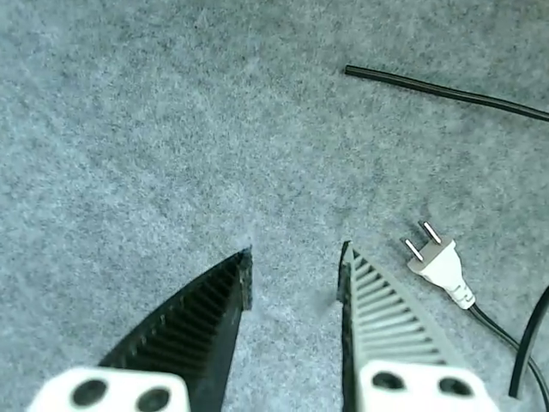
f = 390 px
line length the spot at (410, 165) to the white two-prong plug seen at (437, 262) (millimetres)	49
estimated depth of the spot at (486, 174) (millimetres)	194
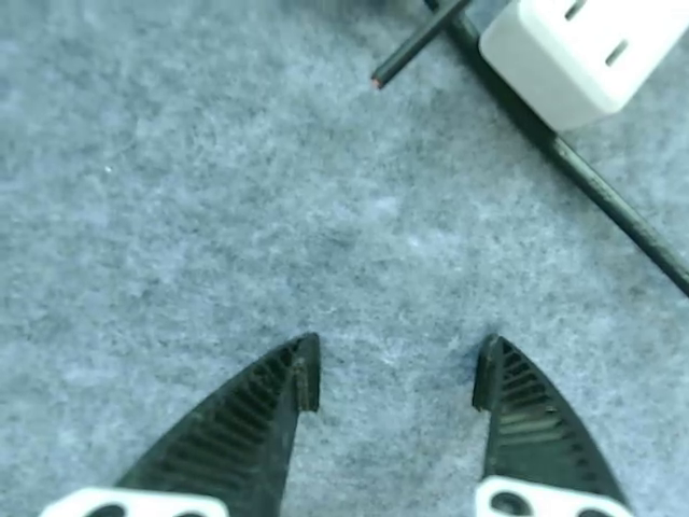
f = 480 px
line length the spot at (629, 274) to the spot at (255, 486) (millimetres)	115
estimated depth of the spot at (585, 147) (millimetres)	134
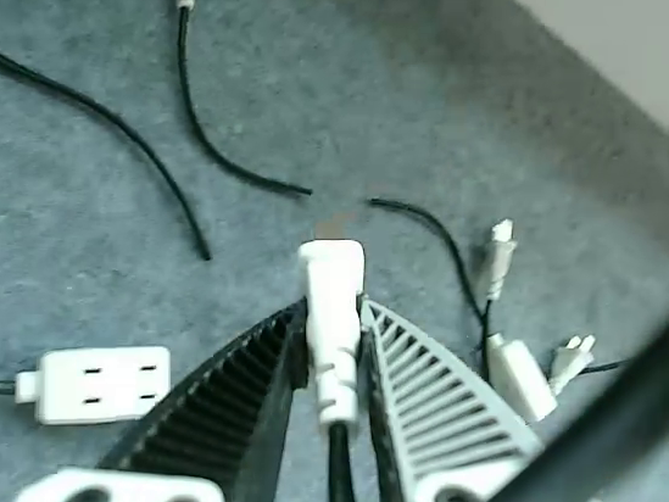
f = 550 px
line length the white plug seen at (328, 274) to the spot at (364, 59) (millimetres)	251
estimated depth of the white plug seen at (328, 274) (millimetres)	127
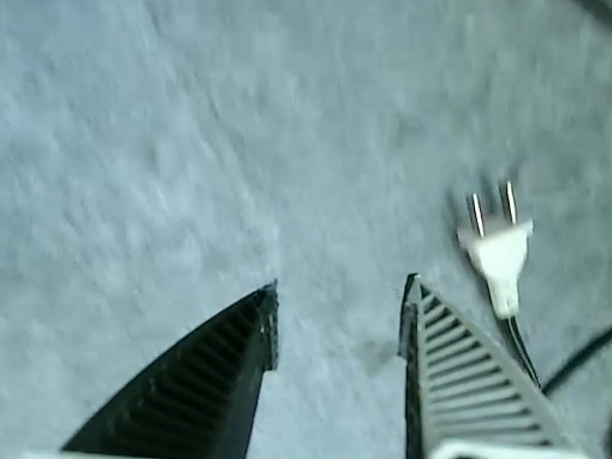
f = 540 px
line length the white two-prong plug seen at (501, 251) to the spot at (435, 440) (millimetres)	120
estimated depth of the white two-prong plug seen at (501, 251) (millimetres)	188
